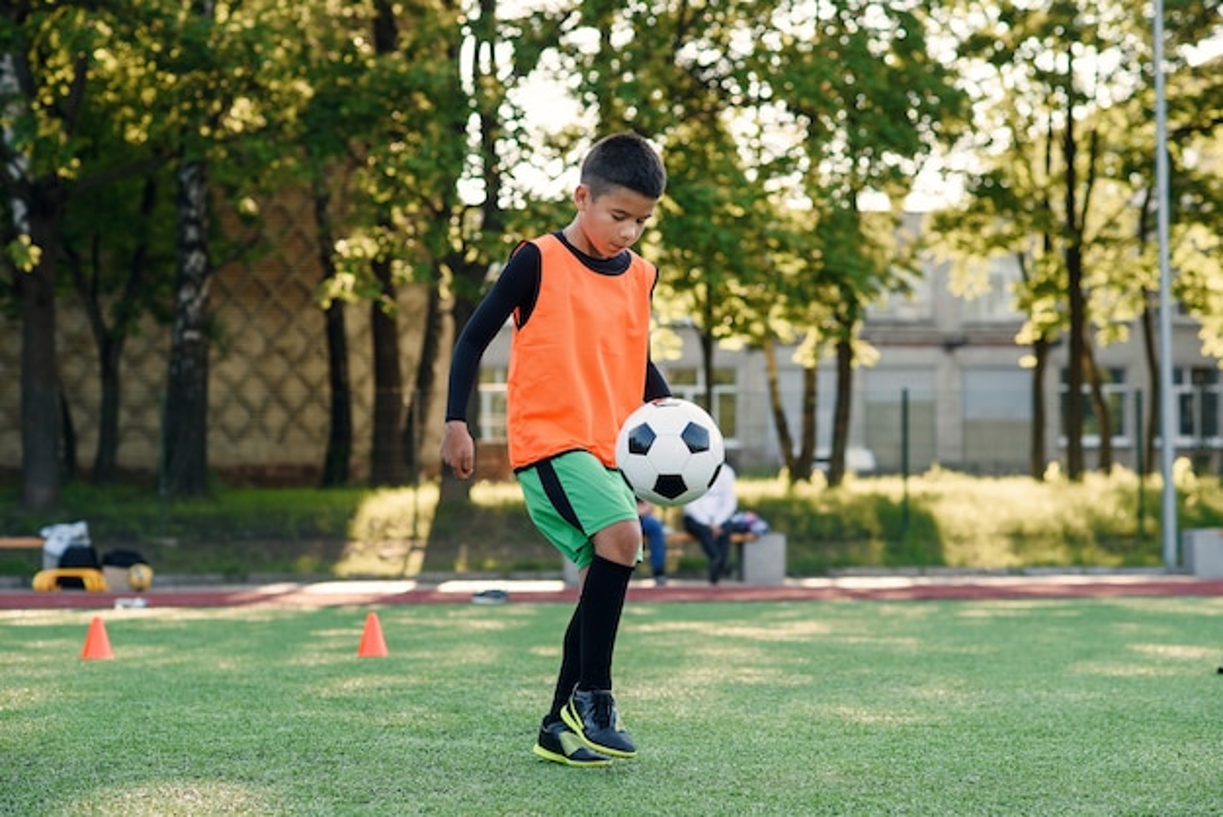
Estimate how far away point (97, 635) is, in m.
10.609
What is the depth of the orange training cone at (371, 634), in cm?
1074.2
